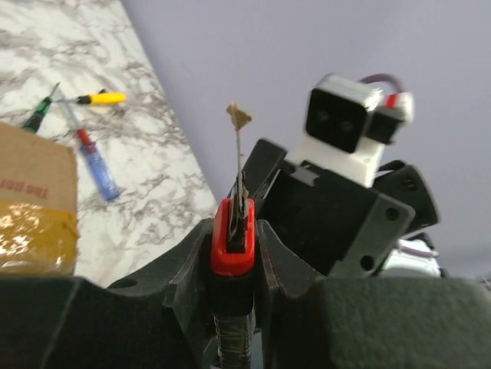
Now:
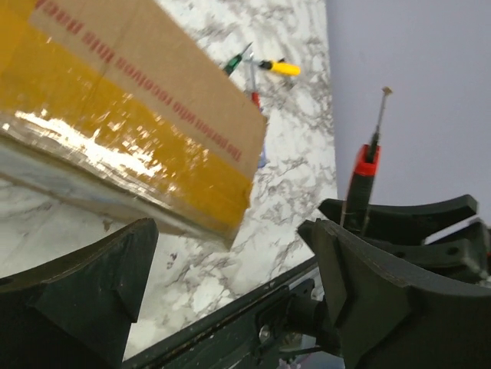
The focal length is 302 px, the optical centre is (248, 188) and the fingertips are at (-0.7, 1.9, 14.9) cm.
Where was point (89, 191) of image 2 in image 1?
out of view
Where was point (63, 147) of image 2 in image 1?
out of view
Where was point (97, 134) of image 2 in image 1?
out of view
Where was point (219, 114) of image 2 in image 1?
[4, 160]
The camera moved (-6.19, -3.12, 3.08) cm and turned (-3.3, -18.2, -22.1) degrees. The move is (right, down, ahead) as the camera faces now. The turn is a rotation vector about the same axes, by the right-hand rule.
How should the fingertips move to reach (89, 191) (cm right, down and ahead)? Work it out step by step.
Match in image 1: out of view, so can't triangulate
Estimated depth ≈ 18.9 cm
Right of the camera = (x − centre x) × depth ÷ focal length = (89 − 248) × 18.9 ÷ 302 = -10.0 cm
Down from the camera = (y − centre y) × depth ÷ focal length = (191 − 188) × 18.9 ÷ 302 = 0.2 cm
From the fingertips = (right, down, depth) − fingertips = (-10.0, 0.2, 18.9) − (-0.7, 1.9, 14.9) = (-9.3, -1.7, 4.0) cm
Between the fingers? no
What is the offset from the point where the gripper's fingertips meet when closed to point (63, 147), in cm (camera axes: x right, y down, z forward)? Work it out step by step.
Match in image 1: out of view, so can't triangulate
Estimated depth ≈ 14.5 cm
Right of the camera = (x − centre x) × depth ÷ focal length = (63 − 248) × 14.5 ÷ 302 = -8.9 cm
Down from the camera = (y − centre y) × depth ÷ focal length = (147 − 188) × 14.5 ÷ 302 = -2.0 cm
From the fingertips = (right, down, depth) − fingertips = (-8.9, -2.0, 14.5) − (-0.7, 1.9, 14.9) = (-8.2, -3.9, -0.4) cm
Between the fingers? no
